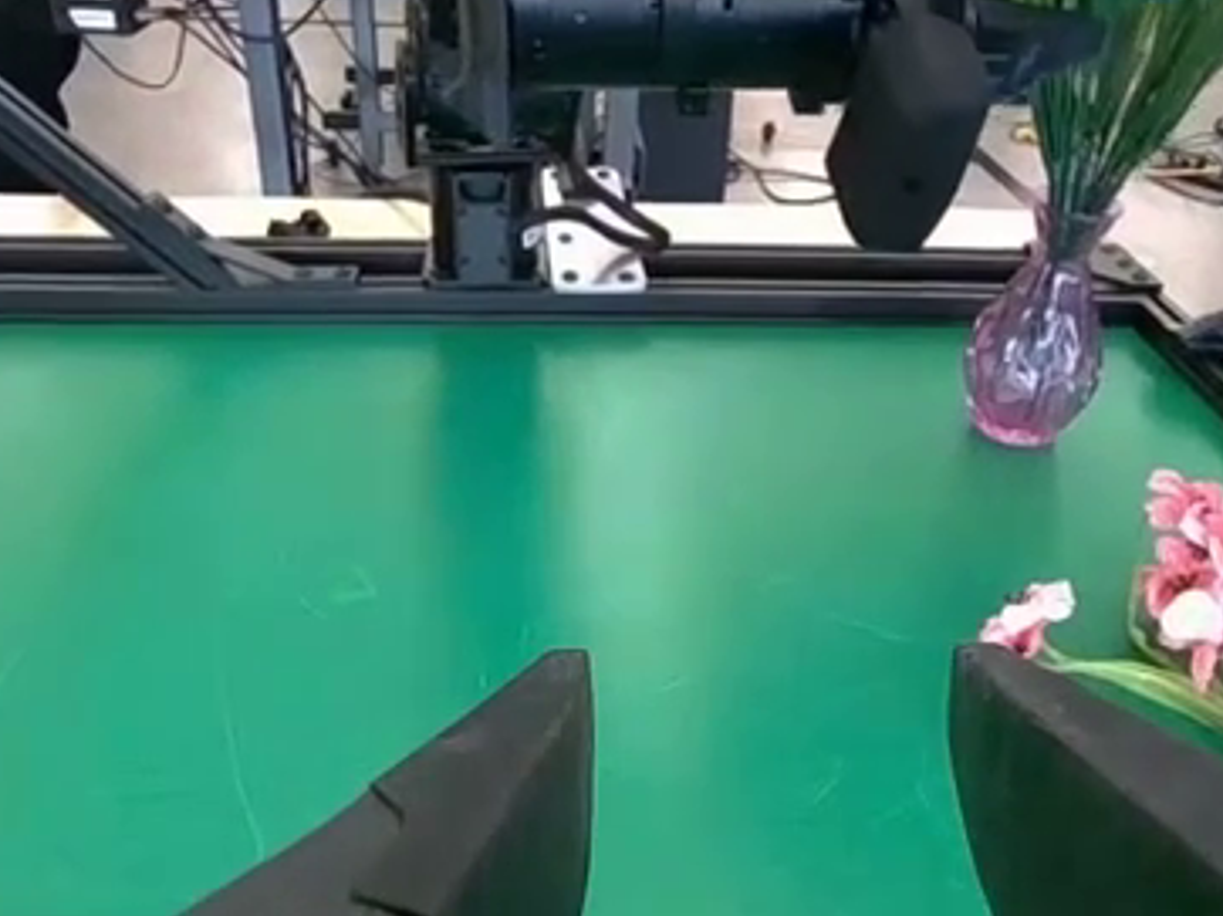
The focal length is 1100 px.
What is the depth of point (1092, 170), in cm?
44.2
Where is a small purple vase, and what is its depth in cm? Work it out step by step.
Location: (1032, 359)
Opposite edges: (1027, 444), (1042, 208)
Size in pixels = sqrt((1042 - 1027)**2 + (444 - 208)**2) = 236 px
Real size ~ 10.5 cm
Distance from the camera = focal length * real size / size in pixels = 1100 * 10.5 / 236 = 48.9 cm
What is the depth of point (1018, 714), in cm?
8.8
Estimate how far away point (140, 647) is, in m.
0.372
